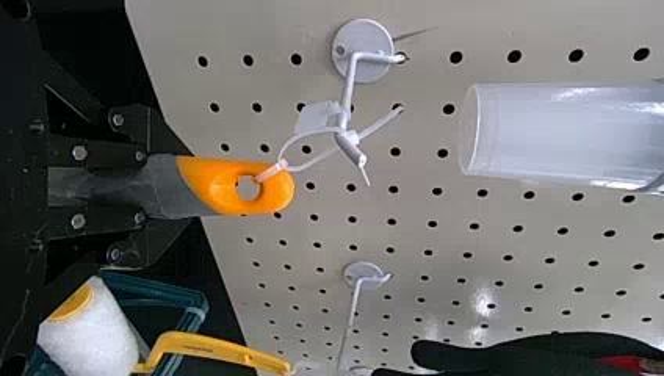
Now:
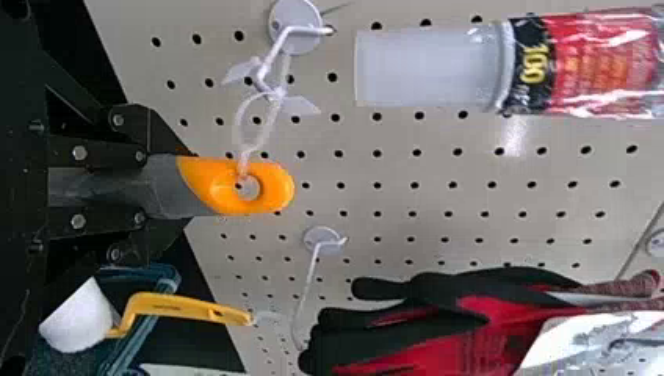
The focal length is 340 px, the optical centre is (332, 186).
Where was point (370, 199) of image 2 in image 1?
[422, 238]
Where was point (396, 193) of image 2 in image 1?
[453, 233]
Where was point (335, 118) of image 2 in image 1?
[395, 152]
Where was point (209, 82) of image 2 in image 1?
[257, 107]
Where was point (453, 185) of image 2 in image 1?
[518, 229]
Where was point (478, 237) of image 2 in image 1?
[538, 283]
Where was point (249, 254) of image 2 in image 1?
[282, 284]
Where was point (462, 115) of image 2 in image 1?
hidden
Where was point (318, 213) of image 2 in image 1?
[362, 248]
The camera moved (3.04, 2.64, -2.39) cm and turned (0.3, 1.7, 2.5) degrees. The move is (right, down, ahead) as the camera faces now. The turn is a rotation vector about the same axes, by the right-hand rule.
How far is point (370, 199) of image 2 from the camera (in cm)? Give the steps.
In image 1: (422, 238)
Lens distortion: small
With the camera's turn undone = (422, 238) rotated by (-0.3, -1.7, -2.5) degrees = (414, 236)
Shift in x = 414 - 370 = 44 px
Pixels from centre = 414 - 332 = 82 px
Depth = (focal length × move right - pixels from centre × move ahead) / shift = (340 × 3.04 - 82 × (-2.39)) / 44 = (1033.6 - (-195.98)) / 44 = 1229.58 / 44 = 27.9 cm
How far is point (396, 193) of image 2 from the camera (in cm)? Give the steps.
In image 1: (453, 233)
Lens distortion: small
With the camera's turn undone = (453, 233) rotated by (-0.3, -1.7, -2.5) degrees = (444, 229)
Shift in x = 444 - 396 = 48 px
Pixels from centre = 444 - 332 = 112 px
Depth = (focal length × move right - pixels from centre × move ahead) / shift = (340 × 3.04 - 112 × (-2.39)) / 48 = (1033.6 - (-267.68)) / 48 = 1301.28 / 48 = 27.1 cm
